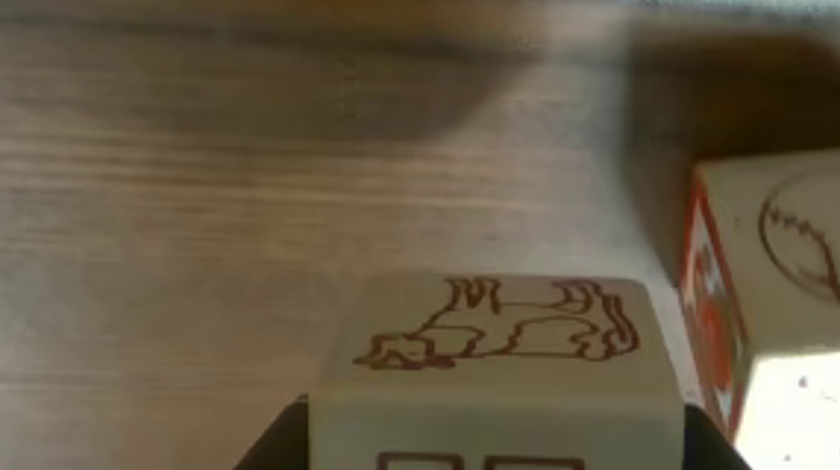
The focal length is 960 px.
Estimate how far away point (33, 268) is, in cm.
12.6
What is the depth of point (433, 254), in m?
0.130
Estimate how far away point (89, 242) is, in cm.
12.4
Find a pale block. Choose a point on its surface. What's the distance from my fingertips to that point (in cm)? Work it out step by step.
Where the fingertips would meet: pixel (486, 459), depth ≈ 9.5 cm
Pale block: pixel (491, 403), depth ≈ 7.7 cm
Forward = object depth - fingertip depth = 7.7 - 9.5 = -1.8 cm
Right of the fingertips ≈ 0.1 cm
Down from the fingertips ≈ -1.1 cm
Total distance = √(forward² + right² + down²) = √((-1.8)² + 0.1² + (-1.1)²) = 2.1 cm
